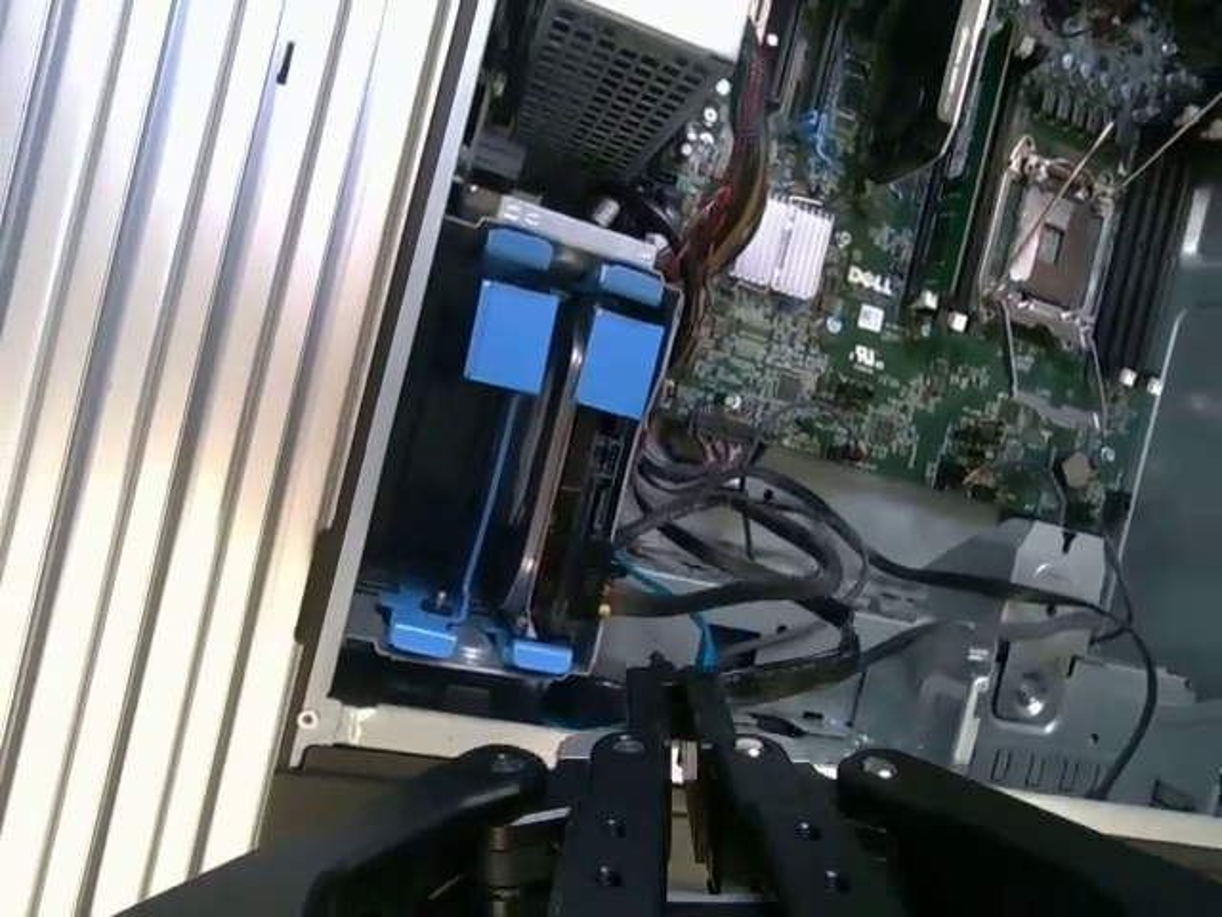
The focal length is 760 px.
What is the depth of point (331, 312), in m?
0.334
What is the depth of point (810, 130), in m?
0.352
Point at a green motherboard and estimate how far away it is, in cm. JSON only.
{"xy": [888, 386], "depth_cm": 38.3}
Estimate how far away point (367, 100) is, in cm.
33.3
